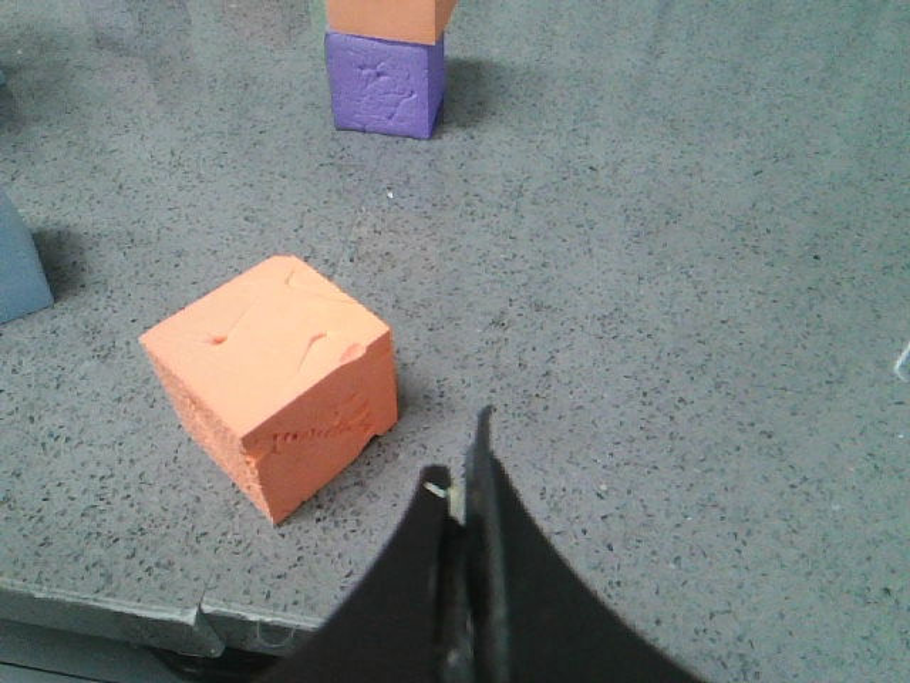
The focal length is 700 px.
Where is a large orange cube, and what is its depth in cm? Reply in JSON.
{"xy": [276, 366], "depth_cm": 23.3}
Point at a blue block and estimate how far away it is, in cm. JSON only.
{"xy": [23, 283], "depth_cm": 31.7}
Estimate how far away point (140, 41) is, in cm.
50.1
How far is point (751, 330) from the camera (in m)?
0.325
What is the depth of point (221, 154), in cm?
41.3
